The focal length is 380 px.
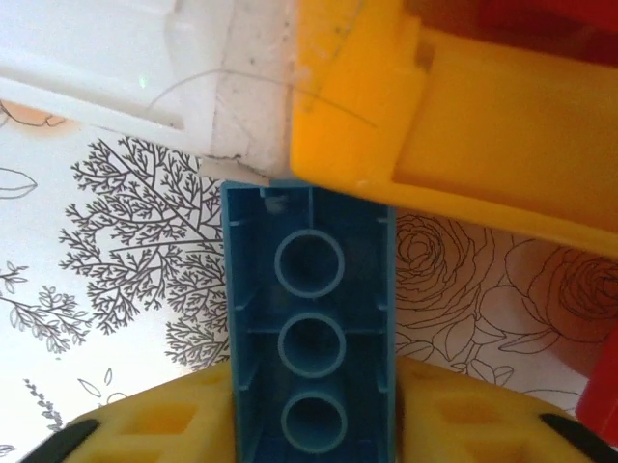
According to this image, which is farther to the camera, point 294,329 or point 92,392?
point 92,392

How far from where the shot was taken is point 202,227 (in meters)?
0.095

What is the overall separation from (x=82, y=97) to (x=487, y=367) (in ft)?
0.336

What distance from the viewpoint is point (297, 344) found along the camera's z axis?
81 millimetres

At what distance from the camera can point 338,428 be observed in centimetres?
7.7

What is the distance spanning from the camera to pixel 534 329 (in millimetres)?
89

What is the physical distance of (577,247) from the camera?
0.057 meters

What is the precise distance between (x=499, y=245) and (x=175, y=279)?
0.264 ft

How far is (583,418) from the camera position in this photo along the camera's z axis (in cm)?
7.1

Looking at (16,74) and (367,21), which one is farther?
(16,74)

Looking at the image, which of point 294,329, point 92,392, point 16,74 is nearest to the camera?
point 16,74

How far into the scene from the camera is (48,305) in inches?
4.01

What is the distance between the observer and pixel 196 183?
0.094 metres

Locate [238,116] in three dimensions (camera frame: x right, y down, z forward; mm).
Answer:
(-10, -16, 53)

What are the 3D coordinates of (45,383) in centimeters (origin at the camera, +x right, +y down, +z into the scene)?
(-7.5, 4.3, 10.4)

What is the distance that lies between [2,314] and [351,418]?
0.324 feet
